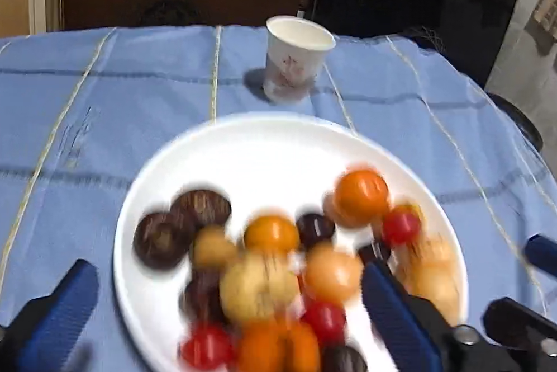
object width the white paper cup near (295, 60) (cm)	6
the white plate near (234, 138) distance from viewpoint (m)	0.28
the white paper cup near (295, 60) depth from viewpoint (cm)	33
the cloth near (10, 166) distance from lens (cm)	27
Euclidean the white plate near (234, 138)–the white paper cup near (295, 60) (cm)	11
